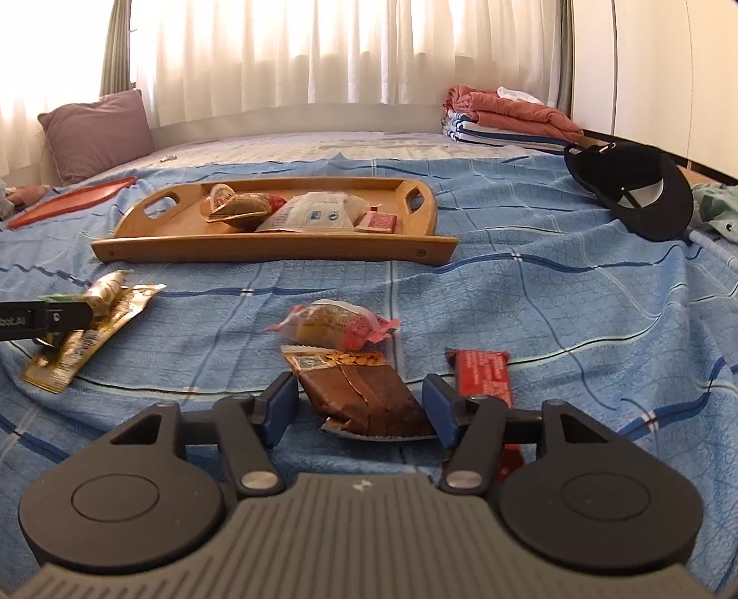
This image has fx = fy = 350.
<question>What is the distance between the camera and the red bar @ <485, 377>? Measure in millimeters.</question>
<answer>The depth is 161 mm.</answer>
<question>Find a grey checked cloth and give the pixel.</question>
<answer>I can't tell, because I don't see any grey checked cloth.</answer>
<question>Looking at this photo, is the spot at <133, 298> or the pink-wrapped bun farther from where the picture was taken?</question>
<answer>It's the spot at <133, 298>.</answer>
